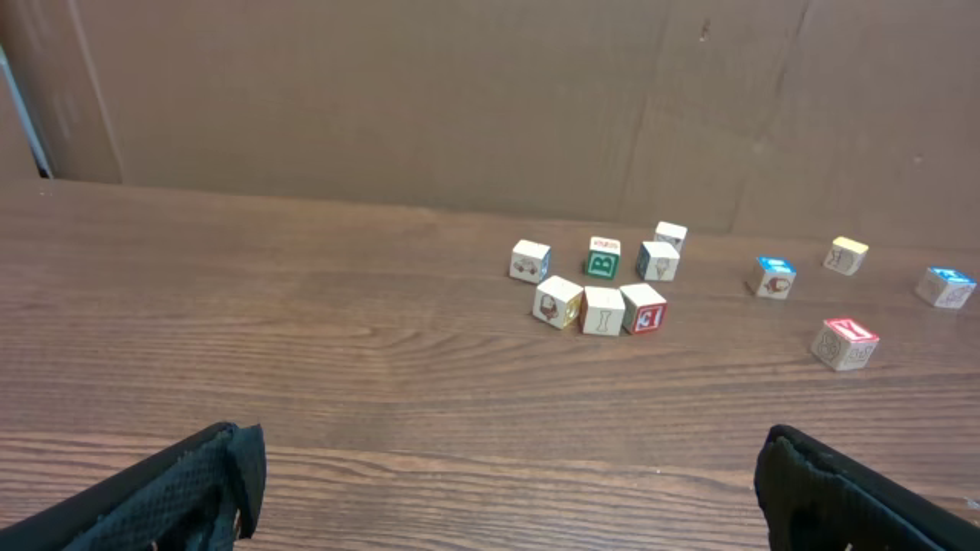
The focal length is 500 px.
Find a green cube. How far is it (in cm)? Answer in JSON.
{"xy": [605, 265], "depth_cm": 48.7}
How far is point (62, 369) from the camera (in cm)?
32.7
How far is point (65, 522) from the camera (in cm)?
5.8
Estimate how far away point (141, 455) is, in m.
0.275
